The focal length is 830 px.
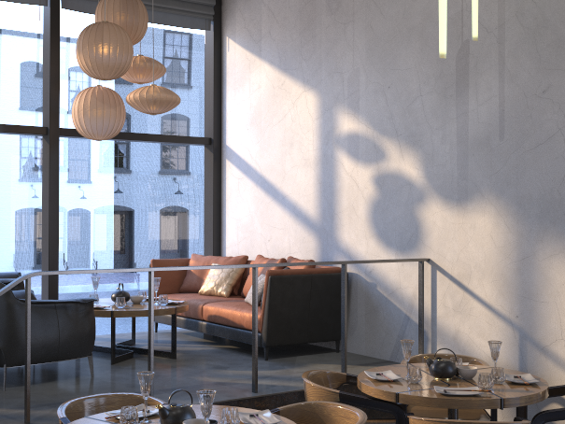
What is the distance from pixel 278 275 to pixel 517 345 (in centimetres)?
196

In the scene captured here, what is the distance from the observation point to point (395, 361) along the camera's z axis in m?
6.73

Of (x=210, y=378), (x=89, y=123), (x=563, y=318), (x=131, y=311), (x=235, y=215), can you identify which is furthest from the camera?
(x=235, y=215)

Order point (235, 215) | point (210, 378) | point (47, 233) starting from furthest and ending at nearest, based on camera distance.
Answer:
point (235, 215) → point (47, 233) → point (210, 378)

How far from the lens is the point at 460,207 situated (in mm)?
6161

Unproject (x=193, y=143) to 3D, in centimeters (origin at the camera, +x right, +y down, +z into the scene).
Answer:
(-95, -74, 886)

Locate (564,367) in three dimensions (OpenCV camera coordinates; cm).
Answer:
(183, 101, 542)

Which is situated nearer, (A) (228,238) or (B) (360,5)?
(B) (360,5)

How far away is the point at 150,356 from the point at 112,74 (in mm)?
2669

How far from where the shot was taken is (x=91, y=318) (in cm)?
598

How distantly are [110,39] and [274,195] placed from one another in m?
2.36

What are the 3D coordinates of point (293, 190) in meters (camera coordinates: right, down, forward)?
(0.11, -0.20, 7.89)

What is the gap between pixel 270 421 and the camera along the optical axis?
3818 millimetres

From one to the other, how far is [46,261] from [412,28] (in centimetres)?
406

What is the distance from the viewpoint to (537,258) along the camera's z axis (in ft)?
18.4

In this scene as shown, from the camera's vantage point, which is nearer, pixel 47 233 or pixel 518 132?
pixel 518 132

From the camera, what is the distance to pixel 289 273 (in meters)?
6.80

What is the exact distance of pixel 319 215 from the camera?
7558mm

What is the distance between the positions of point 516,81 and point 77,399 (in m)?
3.58

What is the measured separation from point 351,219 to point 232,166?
2.06 metres

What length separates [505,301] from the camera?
581cm

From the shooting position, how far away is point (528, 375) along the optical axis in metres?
4.94

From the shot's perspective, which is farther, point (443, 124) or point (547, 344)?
point (443, 124)
